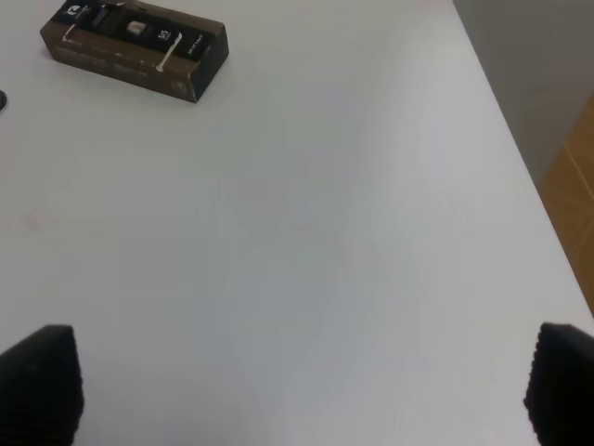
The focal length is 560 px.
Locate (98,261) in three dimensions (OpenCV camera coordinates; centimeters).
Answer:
(-13.8, 2.5, 39.6)

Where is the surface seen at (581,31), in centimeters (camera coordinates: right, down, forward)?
(47.5, -32.4, 93.5)

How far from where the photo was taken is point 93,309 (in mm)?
374

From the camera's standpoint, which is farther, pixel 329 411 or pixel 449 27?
pixel 449 27

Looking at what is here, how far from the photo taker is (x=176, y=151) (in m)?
0.455

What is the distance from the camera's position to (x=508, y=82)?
1039 millimetres

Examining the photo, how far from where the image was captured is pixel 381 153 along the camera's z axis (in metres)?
0.446

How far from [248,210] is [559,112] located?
0.890 meters

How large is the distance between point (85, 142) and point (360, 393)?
0.982 feet

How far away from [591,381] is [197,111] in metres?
0.425

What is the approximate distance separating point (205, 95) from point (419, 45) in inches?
7.98

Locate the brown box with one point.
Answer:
(135, 49)

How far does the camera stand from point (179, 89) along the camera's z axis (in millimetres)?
479

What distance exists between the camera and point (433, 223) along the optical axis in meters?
0.406

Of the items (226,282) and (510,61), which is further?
(510,61)

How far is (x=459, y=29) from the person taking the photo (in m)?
0.536

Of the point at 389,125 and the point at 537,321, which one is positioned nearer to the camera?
the point at 537,321

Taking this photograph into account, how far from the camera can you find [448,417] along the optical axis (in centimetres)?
32.5
